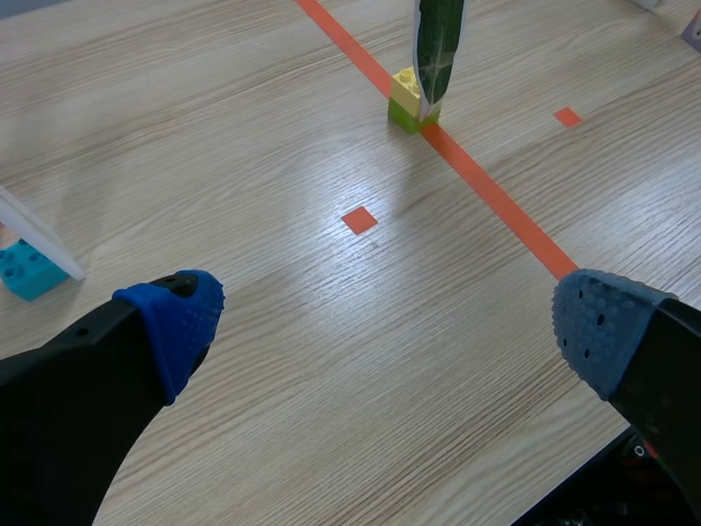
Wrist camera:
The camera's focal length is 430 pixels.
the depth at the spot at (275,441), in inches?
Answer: Looks like 9.7 inches.
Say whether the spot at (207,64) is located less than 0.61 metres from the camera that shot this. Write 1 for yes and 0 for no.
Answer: 1
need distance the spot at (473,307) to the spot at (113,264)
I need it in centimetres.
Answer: The distance is about 25.0 centimetres.
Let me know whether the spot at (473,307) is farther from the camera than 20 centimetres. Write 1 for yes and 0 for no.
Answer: 1
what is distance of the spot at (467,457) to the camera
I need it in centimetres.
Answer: It's about 24.5 centimetres away.
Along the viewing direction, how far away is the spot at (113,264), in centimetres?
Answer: Roughly 29.8 centimetres from the viewpoint.
